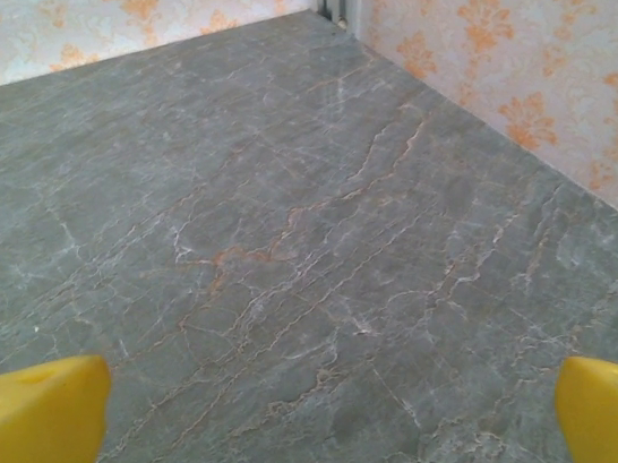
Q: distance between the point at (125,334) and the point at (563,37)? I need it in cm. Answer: 32
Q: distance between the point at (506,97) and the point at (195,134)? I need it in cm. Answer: 25
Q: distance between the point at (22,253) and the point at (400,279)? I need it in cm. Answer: 20
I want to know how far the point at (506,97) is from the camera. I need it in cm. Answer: 35
